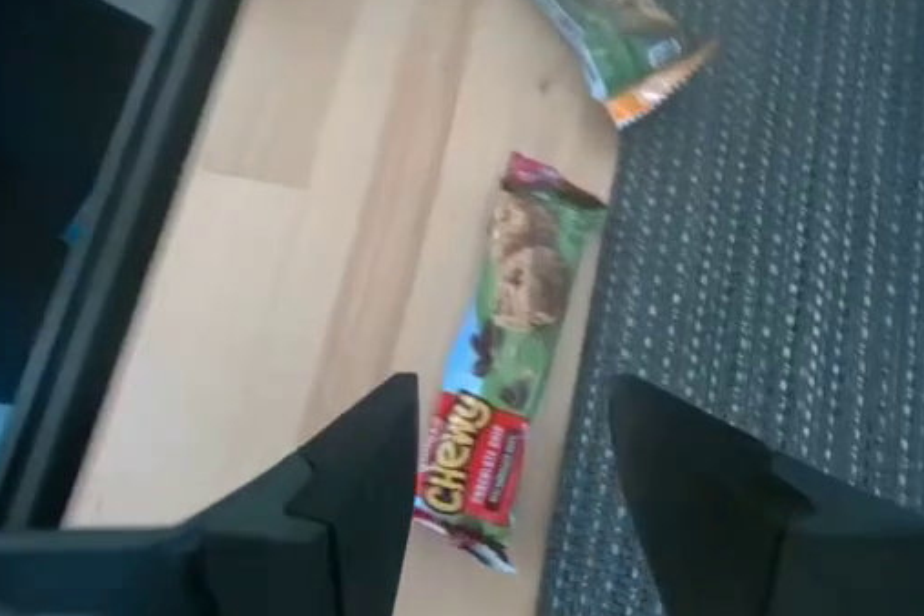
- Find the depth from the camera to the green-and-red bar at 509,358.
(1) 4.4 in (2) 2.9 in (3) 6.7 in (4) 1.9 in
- (3) 6.7 in
